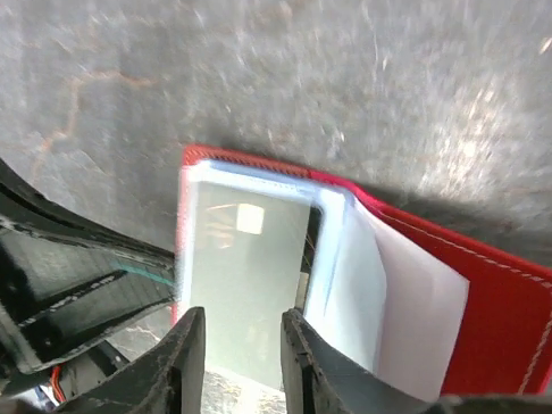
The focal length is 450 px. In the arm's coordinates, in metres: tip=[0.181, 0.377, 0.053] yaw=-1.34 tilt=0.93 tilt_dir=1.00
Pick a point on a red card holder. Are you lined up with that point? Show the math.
Red card holder: at (524, 309)
Going straight down, the gripper lands at: (295, 296)
Offset right in the image ≈ 0.073 m
Offset up in the image ≈ 0.009 m, after correcting for the viewing angle (in raw pixels, the point is below the landing spot)
Image right, in the arm's axes = (cos(yaw), sin(yaw)) = (cos(-1.34), sin(-1.34)) = (0.229, -0.973)
Image up, in the arm's axes = (-sin(yaw), cos(yaw)) = (0.973, 0.229)
Move = offset right × image right + offset up × image up = 0.073 × (0.229, -0.973) + 0.009 × (0.973, 0.229) = (0.025, -0.069) m
Goal = tip + move = (0.181, 0.377) + (0.025, -0.069) = (0.206, 0.308) m
Distance to move = √(0.025² + (-0.069)²) = 0.073 m
Lined up (within 0.02 m)? 0.073 ≥ 0.02, so no
